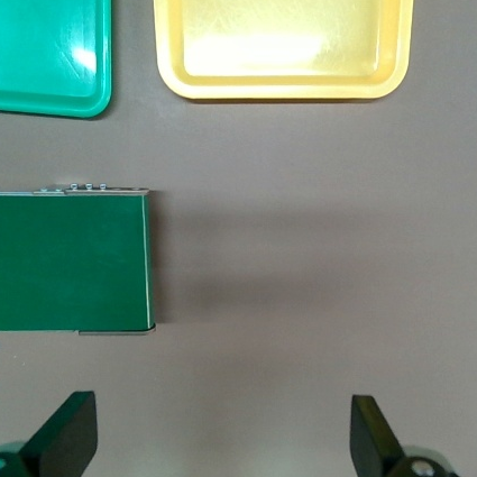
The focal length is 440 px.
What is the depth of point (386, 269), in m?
0.55
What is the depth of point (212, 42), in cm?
46.8
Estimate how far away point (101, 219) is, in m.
0.45
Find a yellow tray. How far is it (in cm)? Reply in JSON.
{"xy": [237, 37], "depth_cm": 46.8}
